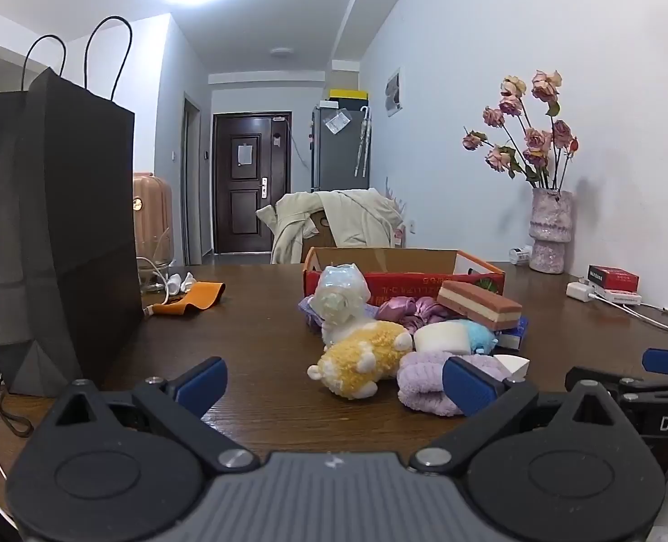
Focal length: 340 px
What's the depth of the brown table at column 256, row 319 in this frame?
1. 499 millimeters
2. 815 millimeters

1

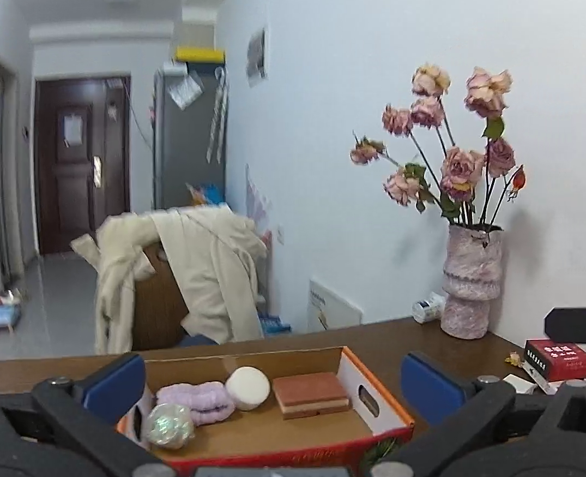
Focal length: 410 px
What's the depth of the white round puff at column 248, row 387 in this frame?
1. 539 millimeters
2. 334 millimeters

1

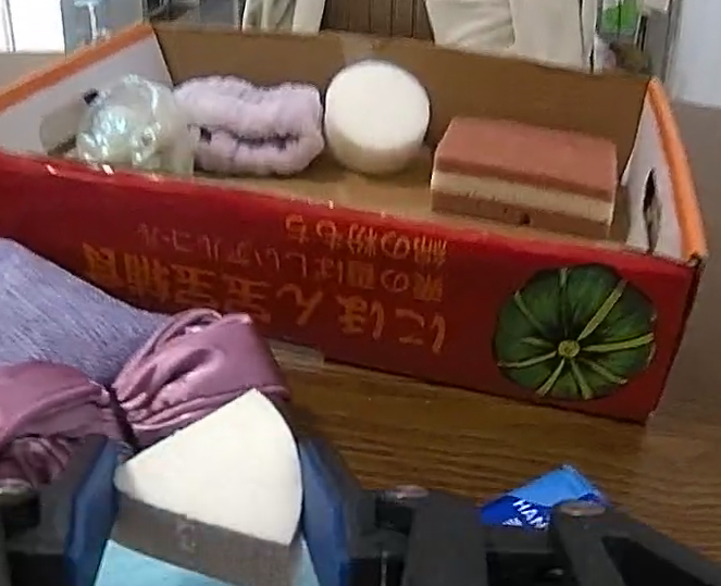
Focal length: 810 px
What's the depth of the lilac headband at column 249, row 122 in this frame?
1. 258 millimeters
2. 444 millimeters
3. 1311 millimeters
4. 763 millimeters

2

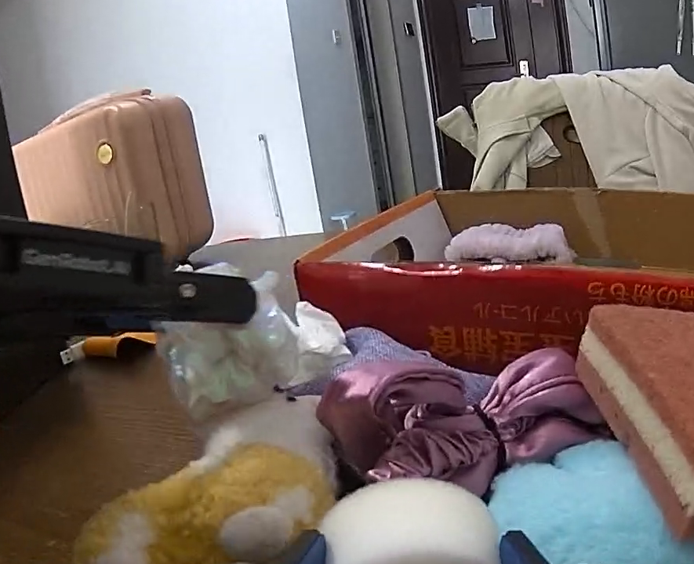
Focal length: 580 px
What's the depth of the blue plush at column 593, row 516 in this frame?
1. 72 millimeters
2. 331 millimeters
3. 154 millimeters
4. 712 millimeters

3

